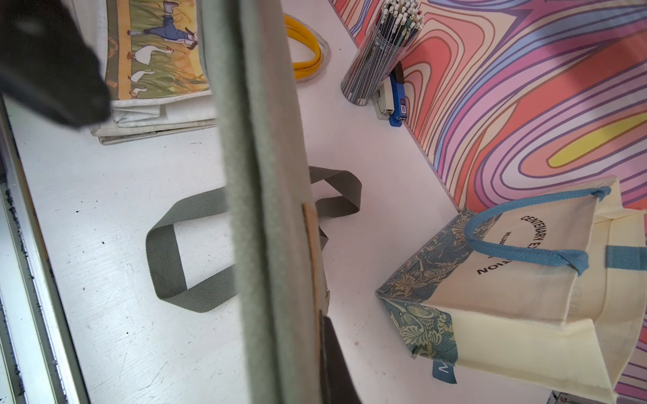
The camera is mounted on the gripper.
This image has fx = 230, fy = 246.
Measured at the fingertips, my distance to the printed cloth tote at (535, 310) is twenty-six centimetres.
